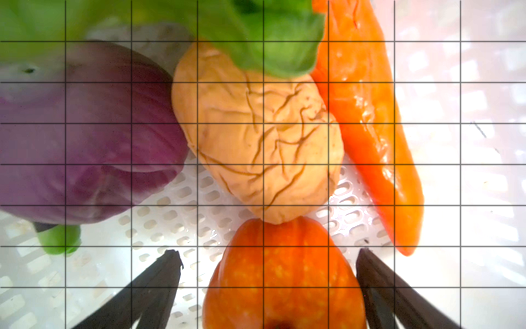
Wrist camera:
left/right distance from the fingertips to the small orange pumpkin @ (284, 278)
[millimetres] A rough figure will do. right 7
